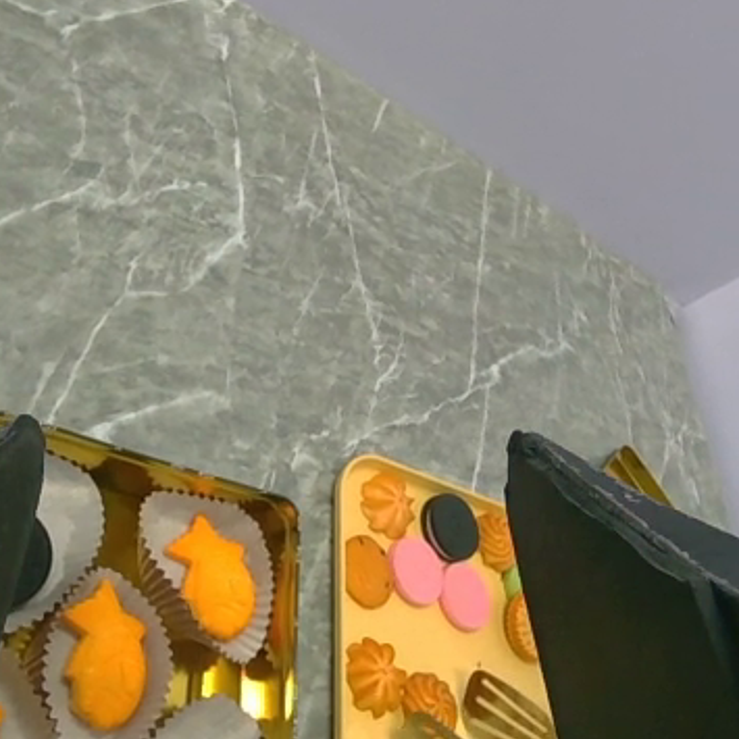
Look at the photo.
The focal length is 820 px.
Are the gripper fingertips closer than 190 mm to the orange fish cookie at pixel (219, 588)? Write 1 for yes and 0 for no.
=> 0
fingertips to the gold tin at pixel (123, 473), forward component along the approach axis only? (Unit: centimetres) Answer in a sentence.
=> The approach-axis offset between the TCP and the gold tin at pixel (123, 473) is 12.7 cm.
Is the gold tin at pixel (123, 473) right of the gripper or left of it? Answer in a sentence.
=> With the gripper as reference, the gold tin at pixel (123, 473) sits to the left.
